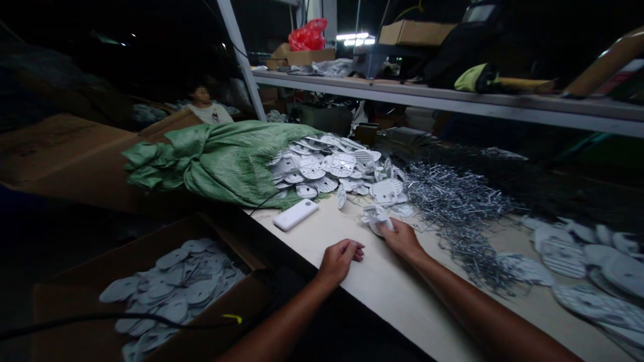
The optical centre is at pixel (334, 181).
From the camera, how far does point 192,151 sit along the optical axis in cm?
56.2

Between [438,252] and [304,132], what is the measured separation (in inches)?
27.38

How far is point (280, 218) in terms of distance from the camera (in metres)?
0.496

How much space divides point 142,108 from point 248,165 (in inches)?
110.56

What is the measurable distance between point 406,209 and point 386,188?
4.79 inches

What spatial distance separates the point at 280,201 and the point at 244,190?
0.127m

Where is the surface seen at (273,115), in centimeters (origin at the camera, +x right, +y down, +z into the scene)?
(-94.0, -133.9, 245.0)

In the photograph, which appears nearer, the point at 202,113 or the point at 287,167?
the point at 287,167

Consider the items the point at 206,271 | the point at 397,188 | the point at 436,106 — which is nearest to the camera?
the point at 436,106

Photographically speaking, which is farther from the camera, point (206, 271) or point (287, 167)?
point (206, 271)

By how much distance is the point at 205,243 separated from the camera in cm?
96.6

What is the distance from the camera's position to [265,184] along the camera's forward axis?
21.94 inches

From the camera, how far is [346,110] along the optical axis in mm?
942

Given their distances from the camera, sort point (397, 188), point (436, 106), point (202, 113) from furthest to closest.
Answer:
point (202, 113), point (397, 188), point (436, 106)

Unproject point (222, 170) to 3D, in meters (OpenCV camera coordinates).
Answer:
(-0.366, -0.049, 0.520)

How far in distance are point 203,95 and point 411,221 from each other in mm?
2078

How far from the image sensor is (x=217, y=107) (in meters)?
1.581

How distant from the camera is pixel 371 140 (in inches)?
40.07

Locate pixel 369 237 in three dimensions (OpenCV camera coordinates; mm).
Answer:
(105, 222, 477)

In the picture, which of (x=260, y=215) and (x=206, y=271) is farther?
(x=206, y=271)

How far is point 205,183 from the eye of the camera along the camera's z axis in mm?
516

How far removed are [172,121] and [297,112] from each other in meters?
0.534

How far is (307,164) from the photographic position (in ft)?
2.021
